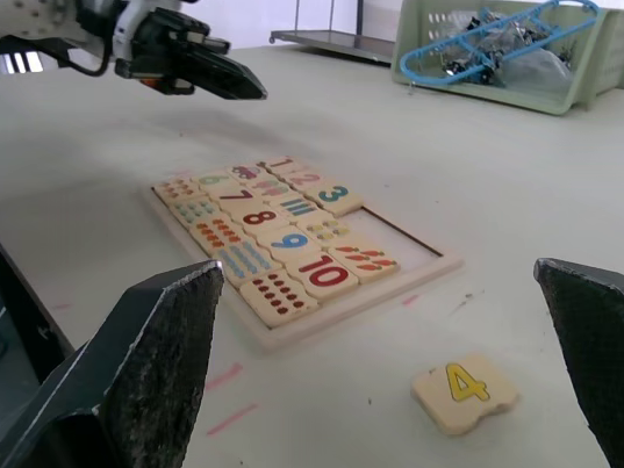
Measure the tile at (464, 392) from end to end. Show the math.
Physical size: about 2.7 cm
Endpoints: (448, 362), (479, 419)
Apparent size = sqrt((479 - 448)^2 + (419 - 362)^2) = 65 px
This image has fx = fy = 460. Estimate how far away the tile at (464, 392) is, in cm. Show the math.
Distance = focal length * physical size / apparent size = 460 * 2.7 / 65 = 19.1 cm
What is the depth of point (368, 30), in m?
1.056
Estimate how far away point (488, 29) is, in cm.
64.4
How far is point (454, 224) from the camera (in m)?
0.297
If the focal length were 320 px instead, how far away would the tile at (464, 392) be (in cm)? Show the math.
Distance = focal length * physical size / apparent size = 320 * 2.7 / 65 = 13.3 cm
